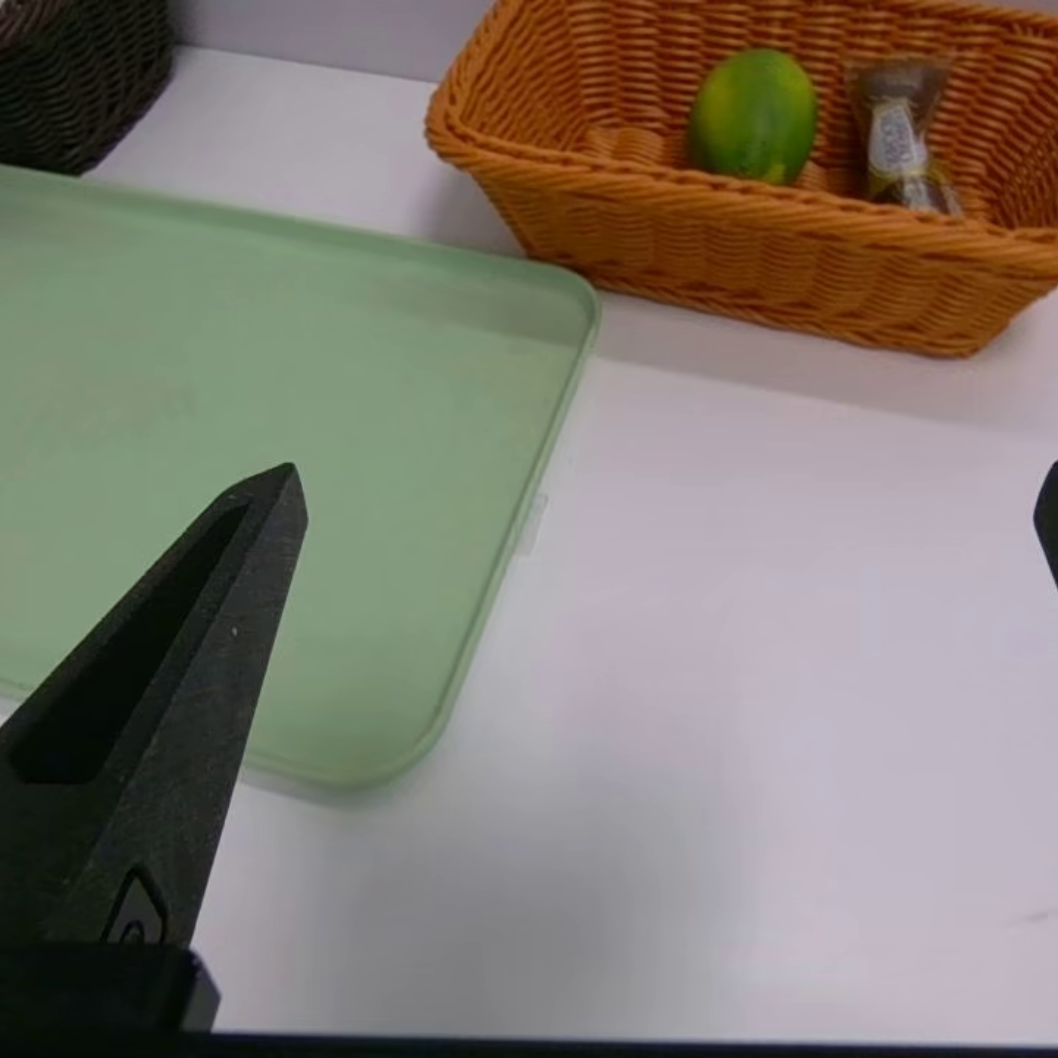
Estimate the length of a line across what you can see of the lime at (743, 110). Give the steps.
True size ≈ 5.8 cm
Edge pixels: (695, 102), (816, 124)
Size in the image = √((816 − 695)² + (124 − 102)²) = 123 px
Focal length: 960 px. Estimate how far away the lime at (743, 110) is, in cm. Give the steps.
Distance = focal length × true size ÷ size in the image = 960 × 5.8 ÷ 123 = 45.3 cm
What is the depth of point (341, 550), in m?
0.373
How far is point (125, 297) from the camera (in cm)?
45.7
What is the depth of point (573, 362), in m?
0.435
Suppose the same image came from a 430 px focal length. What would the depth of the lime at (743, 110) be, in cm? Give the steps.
Distance = focal length × true size ÷ size in the image = 430 × 5.8 ÷ 123 = 20.3 cm
